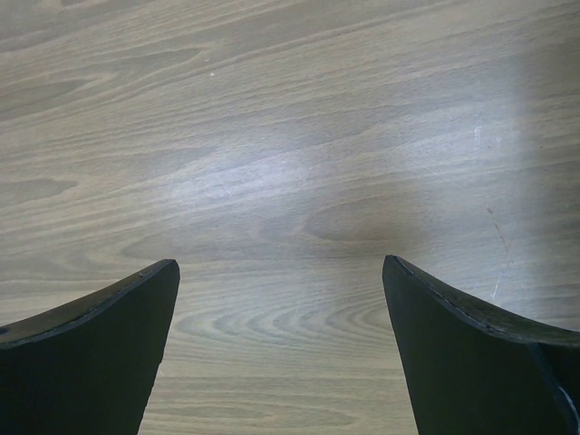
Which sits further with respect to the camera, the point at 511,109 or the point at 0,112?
the point at 0,112

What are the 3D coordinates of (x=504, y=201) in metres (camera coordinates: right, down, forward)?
(0.130, -0.011, 0.218)

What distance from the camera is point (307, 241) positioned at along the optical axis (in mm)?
253

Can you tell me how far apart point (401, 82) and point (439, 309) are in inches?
6.96

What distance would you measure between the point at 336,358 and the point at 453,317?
0.615 ft

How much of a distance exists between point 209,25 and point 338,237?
0.18 metres

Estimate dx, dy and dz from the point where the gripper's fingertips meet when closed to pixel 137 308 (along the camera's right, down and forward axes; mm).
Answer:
(-42, 8, -39)

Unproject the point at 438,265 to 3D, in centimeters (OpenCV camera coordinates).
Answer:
(9.5, 2.9, 23.2)

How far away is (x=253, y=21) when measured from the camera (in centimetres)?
24.8

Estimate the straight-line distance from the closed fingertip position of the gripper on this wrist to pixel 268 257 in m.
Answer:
0.11

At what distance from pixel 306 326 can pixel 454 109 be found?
0.18m

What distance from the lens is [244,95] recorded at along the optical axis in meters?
0.26

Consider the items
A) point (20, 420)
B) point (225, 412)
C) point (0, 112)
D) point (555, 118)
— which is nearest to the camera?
point (20, 420)

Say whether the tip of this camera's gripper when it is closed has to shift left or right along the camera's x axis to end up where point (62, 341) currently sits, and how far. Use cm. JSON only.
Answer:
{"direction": "left", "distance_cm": 4.3}

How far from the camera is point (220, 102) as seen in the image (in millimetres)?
260

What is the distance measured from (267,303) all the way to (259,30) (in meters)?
0.20

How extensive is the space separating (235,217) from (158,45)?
143 millimetres

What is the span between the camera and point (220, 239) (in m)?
0.27

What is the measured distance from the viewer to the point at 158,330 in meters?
0.13

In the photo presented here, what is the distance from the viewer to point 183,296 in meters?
0.28

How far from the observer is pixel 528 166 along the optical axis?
213 millimetres

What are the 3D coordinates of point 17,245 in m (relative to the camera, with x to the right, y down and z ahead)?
(-0.252, 0.023, 0.325)

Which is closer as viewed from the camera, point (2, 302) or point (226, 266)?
point (226, 266)

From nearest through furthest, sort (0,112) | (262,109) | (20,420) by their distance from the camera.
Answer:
(20,420)
(262,109)
(0,112)

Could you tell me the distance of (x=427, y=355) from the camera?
0.336 ft

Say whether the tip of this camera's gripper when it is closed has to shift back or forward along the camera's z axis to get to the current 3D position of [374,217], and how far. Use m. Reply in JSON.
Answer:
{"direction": "forward", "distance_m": 0.091}
